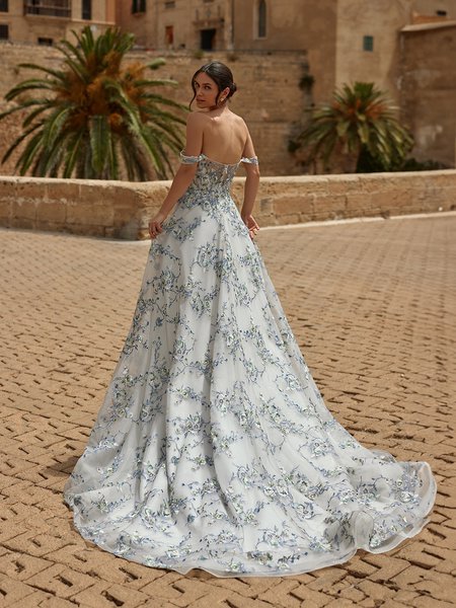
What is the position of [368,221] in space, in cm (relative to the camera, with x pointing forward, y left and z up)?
(1373, -193, 113)

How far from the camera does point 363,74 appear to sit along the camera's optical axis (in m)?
36.5

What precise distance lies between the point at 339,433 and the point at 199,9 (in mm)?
39814

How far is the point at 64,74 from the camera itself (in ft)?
64.3

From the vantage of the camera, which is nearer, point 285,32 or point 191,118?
point 191,118

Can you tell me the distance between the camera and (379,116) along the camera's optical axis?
3338cm

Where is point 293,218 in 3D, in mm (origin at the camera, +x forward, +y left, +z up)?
(12789, -836, 1096)

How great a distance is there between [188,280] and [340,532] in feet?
3.54

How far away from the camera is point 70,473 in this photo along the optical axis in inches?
159

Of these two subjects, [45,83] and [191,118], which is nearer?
[191,118]

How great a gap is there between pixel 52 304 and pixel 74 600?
488 cm

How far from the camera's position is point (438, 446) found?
14.5ft

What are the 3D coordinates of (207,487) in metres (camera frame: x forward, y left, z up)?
(3.48, 0.07, -0.64)

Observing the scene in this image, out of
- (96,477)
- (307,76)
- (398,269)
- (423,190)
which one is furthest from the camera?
(307,76)

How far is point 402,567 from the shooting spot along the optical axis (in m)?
3.24

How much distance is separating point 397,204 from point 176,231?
11.0m

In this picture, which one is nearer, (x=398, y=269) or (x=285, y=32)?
(x=398, y=269)

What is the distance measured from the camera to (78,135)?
18.5 meters

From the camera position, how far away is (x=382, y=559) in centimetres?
330

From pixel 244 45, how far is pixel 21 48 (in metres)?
9.30

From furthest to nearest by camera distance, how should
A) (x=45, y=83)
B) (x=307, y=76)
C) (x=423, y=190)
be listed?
(x=307, y=76) > (x=45, y=83) > (x=423, y=190)

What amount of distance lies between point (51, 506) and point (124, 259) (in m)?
6.08

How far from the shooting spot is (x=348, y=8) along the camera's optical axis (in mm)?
35844
